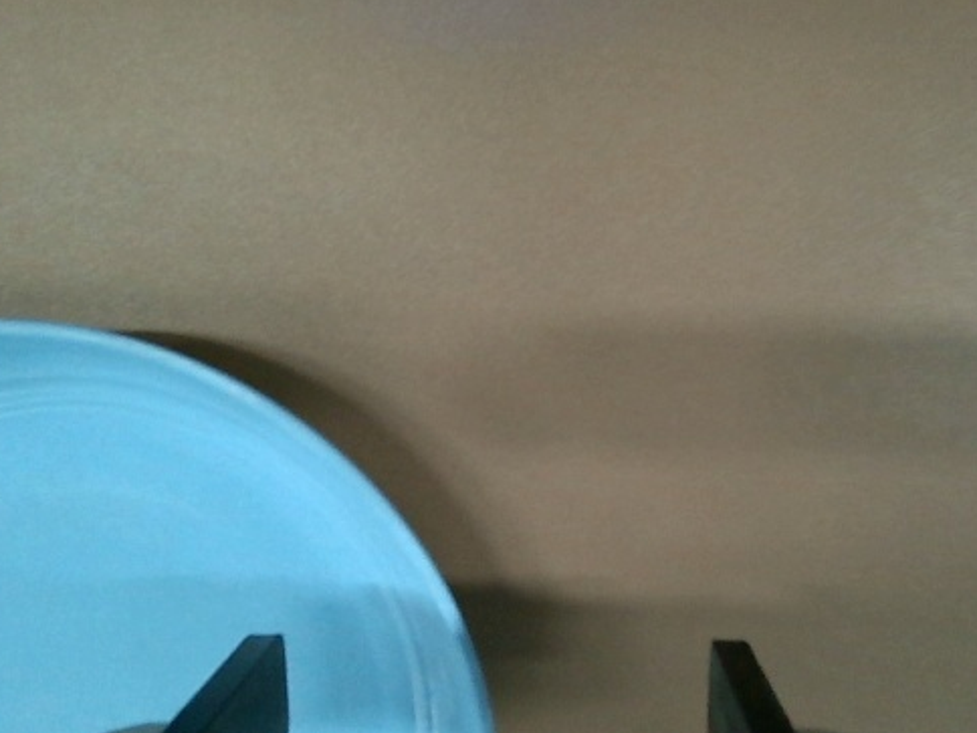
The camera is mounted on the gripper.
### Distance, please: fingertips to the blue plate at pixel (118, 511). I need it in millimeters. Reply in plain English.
From the fingertips, the distance to the blue plate at pixel (118, 511) comes to 95 mm.

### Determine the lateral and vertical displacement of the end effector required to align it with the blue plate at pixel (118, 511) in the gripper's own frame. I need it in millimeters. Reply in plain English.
Aligning the claw with the blue plate at pixel (118, 511) in gripper coordinates takes 89 mm to the left and 28 mm up.

